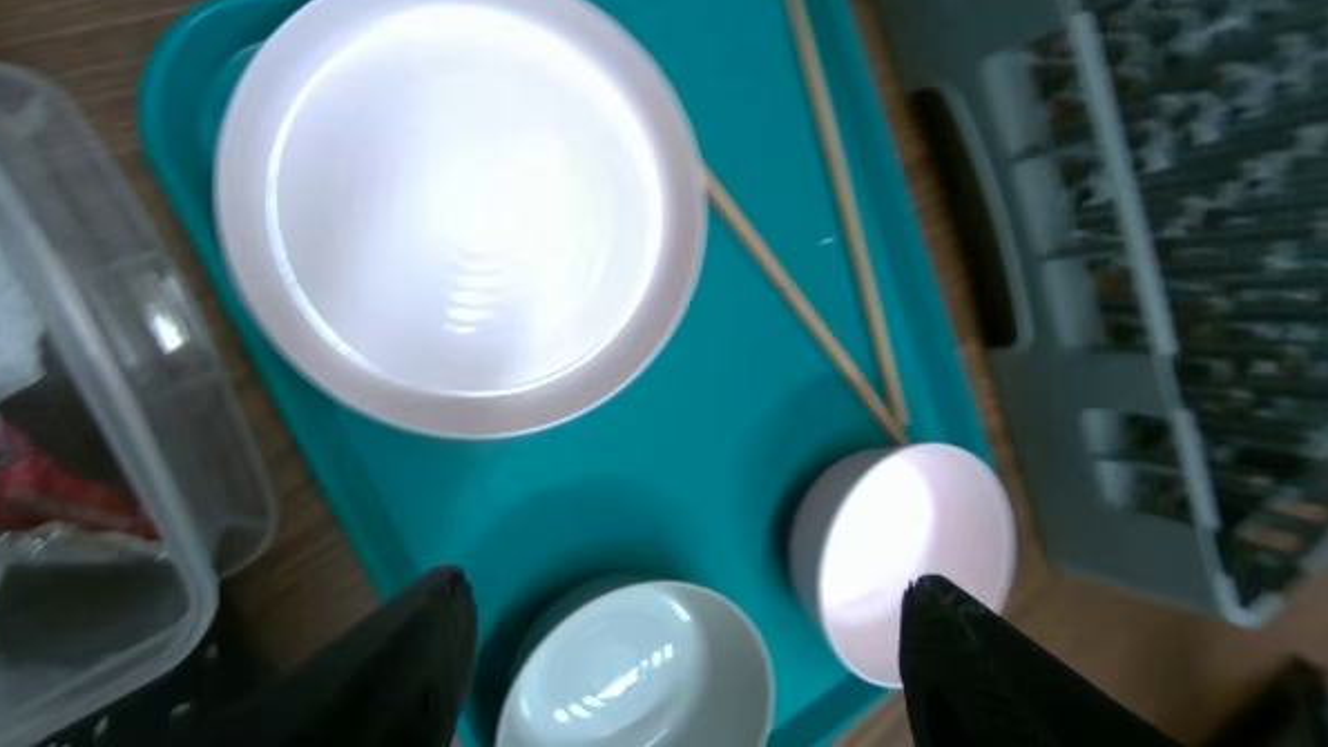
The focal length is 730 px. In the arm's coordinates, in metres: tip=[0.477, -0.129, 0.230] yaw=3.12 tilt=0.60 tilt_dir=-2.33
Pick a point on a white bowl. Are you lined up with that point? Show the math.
White bowl: pixel (648, 672)
Where the gripper would land, going straight down: (464, 415)
Error right in the image ≈ 0.086 m
Error up in the image ≈ -0.127 m
Image right, in the arm's axes = (cos(yaw), sin(yaw)) = (cos(3.12), sin(3.12)) = (-1.000, 0.022)
Image up, in the arm's axes = (-sin(yaw), cos(yaw)) = (-0.022, -1.000)
Move = error right × image right + error up × image up = 0.086 × (-1.000, 0.022) + (-0.127) × (-0.022, -1.000) = (-0.083, 0.129) m
New position = tip + move = (0.477, -0.129) + (-0.083, 0.129) = (0.394, 0.000) m
Distance to move = √((-0.083)² + 0.129²) = 0.153 m
Lined up (within 0.02 m)? 0.153 ≥ 0.02, so no
